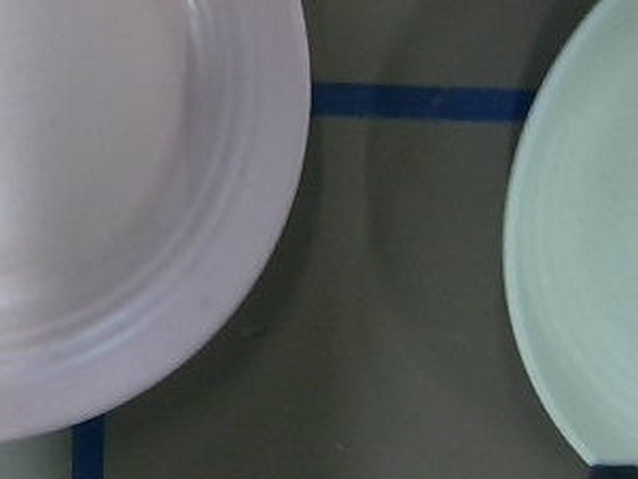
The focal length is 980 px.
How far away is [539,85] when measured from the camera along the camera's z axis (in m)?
0.30

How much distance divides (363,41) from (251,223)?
0.213ft

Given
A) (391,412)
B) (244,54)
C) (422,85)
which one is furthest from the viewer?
(391,412)

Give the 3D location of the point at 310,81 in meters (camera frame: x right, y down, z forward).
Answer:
(-0.002, -0.047, 0.289)

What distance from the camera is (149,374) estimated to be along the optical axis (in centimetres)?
27.9

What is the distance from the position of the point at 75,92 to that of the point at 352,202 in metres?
0.09

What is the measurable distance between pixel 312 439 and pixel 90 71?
0.13 metres

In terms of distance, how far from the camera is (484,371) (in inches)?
12.60

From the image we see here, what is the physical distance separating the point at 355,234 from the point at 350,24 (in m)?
0.06

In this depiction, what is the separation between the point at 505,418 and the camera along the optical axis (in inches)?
12.81

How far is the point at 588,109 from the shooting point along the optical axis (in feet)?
0.96

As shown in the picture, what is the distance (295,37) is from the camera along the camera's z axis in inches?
10.38

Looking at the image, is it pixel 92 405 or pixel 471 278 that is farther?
pixel 471 278

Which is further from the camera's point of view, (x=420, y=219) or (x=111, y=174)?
(x=420, y=219)

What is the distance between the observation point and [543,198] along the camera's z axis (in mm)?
297

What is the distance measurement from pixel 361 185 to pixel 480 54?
53mm

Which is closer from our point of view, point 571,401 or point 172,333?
point 172,333

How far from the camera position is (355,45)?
0.951 feet

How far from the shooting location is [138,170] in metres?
0.28

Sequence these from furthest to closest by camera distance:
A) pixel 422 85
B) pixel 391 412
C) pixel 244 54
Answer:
1. pixel 391 412
2. pixel 422 85
3. pixel 244 54

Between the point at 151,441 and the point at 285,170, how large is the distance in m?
0.10

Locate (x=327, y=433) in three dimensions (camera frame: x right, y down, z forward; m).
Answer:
(0.002, 0.060, 0.317)

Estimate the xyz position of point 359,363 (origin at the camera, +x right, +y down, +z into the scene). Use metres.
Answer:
(0.012, 0.038, 0.312)
